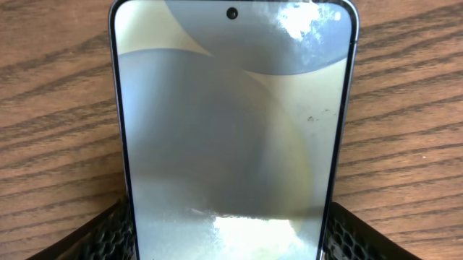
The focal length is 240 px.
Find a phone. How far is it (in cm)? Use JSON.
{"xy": [234, 67], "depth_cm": 7.3}
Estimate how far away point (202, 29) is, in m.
0.07
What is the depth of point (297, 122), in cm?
7.8
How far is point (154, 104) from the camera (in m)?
0.08
